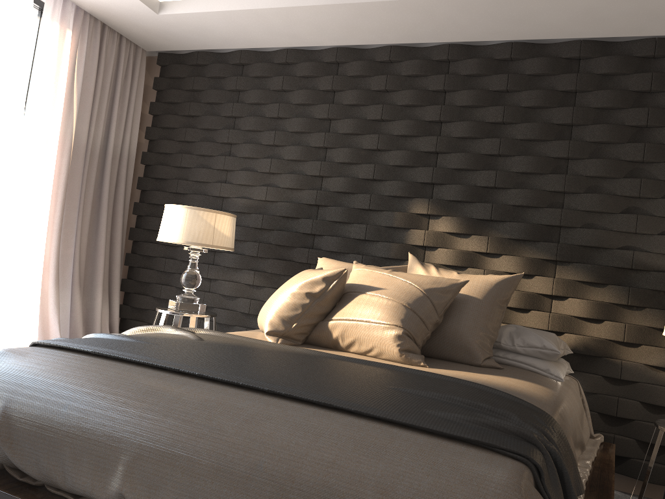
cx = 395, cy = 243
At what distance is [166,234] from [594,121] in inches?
102

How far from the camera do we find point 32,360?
1.84 meters

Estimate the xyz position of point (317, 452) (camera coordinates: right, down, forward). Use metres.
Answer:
(-0.19, 0.50, 1.37)

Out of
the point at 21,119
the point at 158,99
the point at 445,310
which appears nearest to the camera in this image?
the point at 445,310

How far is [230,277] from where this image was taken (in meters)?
4.08

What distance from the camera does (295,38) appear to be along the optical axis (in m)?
3.89

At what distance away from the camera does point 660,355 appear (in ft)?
9.84

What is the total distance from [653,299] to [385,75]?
2.13 metres

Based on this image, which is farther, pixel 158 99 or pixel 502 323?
pixel 158 99

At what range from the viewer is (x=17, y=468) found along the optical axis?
1650 millimetres

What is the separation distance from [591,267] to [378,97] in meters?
1.75

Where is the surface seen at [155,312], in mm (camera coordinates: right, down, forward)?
(-1781, 512, 4242)

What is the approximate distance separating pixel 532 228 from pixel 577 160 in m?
0.47

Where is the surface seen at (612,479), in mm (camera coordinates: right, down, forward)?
(910, 986, 2396)

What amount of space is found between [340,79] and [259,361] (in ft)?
8.07

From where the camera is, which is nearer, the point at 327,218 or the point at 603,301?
the point at 603,301

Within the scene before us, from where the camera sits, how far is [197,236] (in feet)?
11.1

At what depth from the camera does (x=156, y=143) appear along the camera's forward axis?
4429mm

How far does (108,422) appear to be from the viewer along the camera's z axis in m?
1.54

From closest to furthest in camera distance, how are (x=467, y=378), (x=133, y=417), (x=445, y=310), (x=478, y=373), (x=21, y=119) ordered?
(x=133, y=417) < (x=467, y=378) < (x=478, y=373) < (x=445, y=310) < (x=21, y=119)

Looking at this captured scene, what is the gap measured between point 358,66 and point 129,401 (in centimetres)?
282

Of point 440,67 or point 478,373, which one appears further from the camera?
point 440,67

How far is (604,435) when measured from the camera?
3.06m
